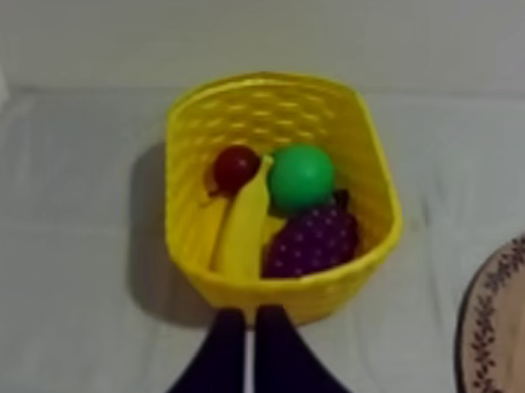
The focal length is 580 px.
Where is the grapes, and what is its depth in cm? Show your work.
Position in the image: (313, 243)
Endpoints: (263, 253), (356, 222)
Size in pixels = √((356 − 263)² + (253 − 222)²) = 98 px
True size ≈ 8.9 cm
Depth = focal length × true size / size in pixels = 580 × 8.9 / 98 = 52.7 cm
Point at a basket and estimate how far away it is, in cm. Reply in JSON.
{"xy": [331, 291], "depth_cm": 43.0}
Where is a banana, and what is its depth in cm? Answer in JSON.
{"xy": [242, 230], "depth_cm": 53.5}
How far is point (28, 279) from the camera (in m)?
0.53
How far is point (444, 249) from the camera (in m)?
0.54
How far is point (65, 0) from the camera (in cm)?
62.6
